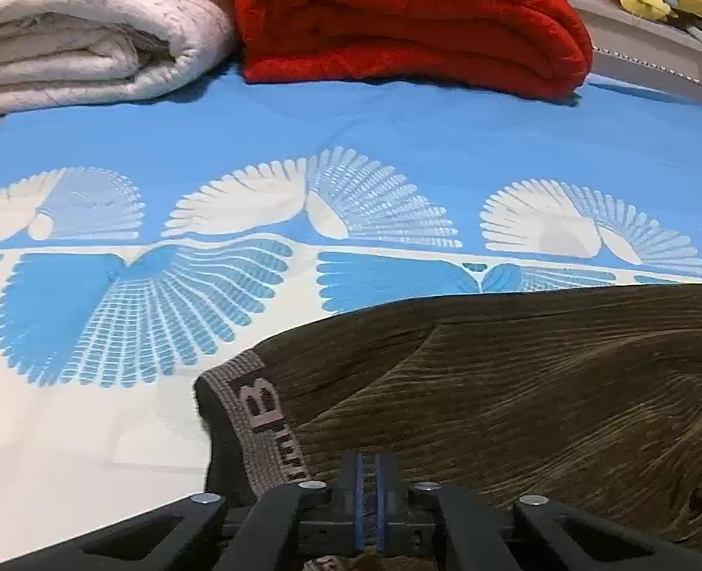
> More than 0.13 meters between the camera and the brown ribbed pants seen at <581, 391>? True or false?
true
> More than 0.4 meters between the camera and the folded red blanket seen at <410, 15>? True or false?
true
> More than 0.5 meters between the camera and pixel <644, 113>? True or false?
true
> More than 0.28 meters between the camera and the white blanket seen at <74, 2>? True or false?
true
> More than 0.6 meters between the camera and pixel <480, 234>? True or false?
false
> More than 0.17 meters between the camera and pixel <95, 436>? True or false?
true
